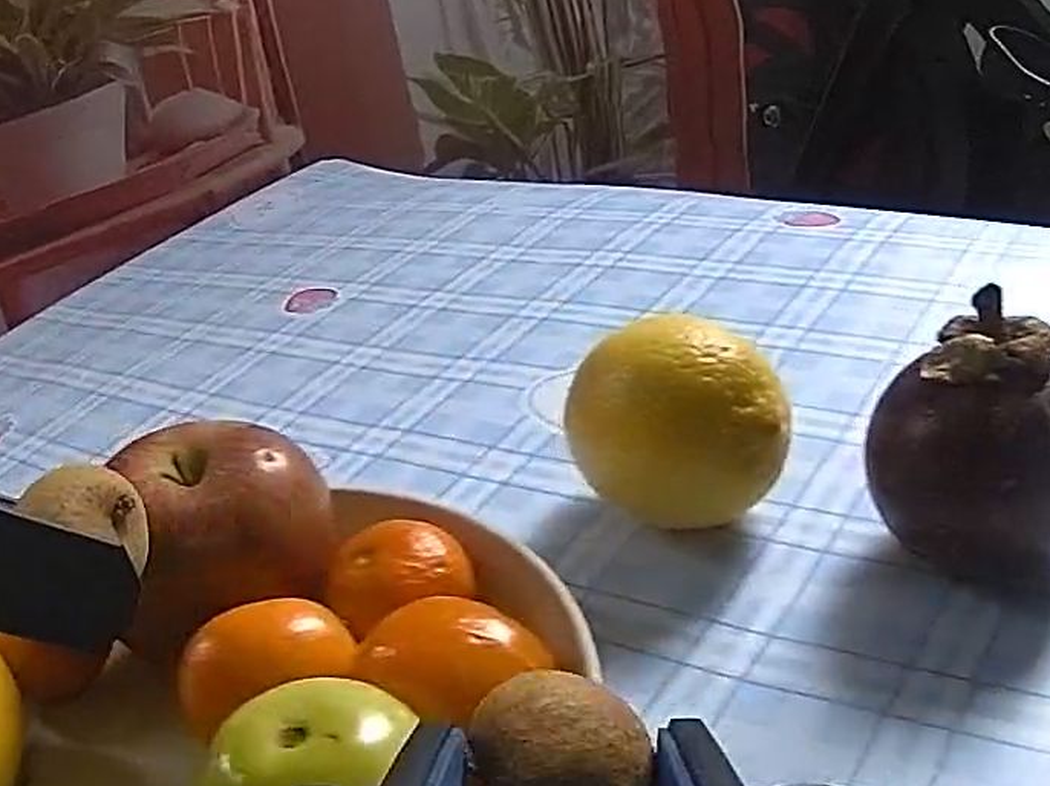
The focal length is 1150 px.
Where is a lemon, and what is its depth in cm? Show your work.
Pixel: (675, 412)
Edges: (578, 371), (779, 472)
Span in the image = √((779 - 578)² + (472 - 371)²) = 225 px
Actual span ≈ 5.7 cm
Depth = focal length × actual span / span in the image = 1150 × 5.7 / 225 = 29.1 cm
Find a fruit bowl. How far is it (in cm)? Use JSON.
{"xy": [114, 750], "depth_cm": 25.8}
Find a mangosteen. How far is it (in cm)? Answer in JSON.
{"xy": [981, 445], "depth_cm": 23.8}
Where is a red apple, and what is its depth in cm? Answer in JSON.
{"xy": [233, 494], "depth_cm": 25.3}
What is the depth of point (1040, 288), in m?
0.39
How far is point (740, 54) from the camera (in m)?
1.18
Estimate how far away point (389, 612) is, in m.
0.25
